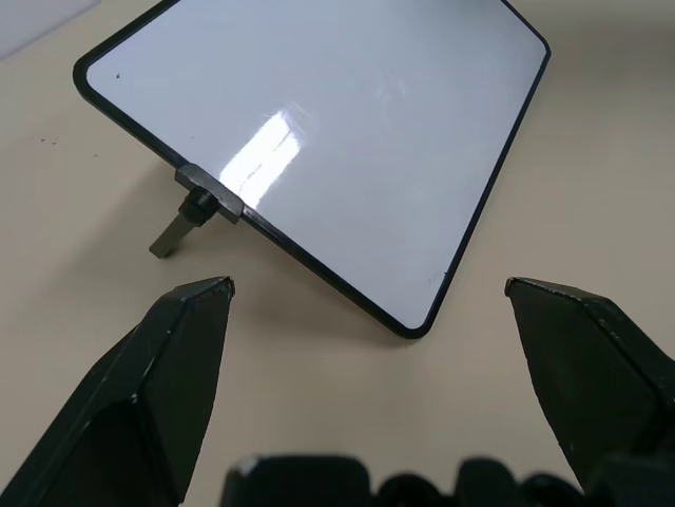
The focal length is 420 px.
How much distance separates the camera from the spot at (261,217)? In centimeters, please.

18.7

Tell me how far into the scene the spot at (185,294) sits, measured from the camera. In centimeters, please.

8.0

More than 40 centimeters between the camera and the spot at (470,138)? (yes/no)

No

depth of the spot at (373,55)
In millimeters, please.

243

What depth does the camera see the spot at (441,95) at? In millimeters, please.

259

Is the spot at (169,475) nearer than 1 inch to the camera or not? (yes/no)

No

